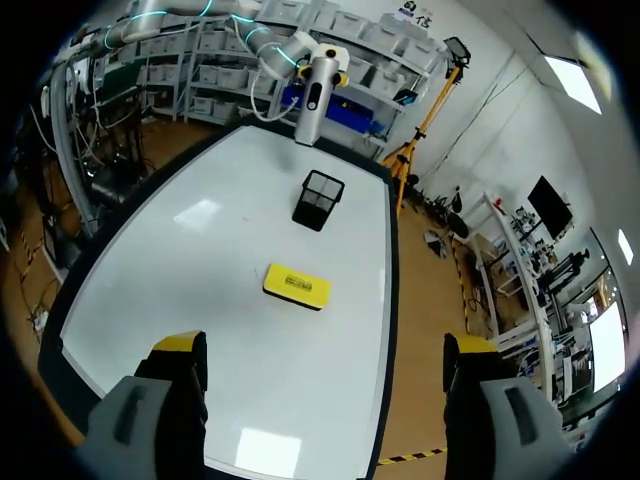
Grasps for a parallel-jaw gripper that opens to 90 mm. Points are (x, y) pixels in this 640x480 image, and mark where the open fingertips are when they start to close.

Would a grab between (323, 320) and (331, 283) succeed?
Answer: No

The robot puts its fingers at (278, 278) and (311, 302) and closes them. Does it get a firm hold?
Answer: No

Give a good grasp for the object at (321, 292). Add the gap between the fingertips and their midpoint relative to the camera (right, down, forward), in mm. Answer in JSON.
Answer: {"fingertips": [[289, 312], [300, 270]], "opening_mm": 86, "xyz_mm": [-52, 78, 356]}

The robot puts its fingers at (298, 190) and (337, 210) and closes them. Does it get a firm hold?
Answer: Yes

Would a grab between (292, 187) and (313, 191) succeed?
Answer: Yes

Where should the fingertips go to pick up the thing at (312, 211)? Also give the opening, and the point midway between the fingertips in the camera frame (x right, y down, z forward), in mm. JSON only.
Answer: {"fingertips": [[299, 188], [338, 206]], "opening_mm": 90, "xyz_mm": [-13, -99, 429]}

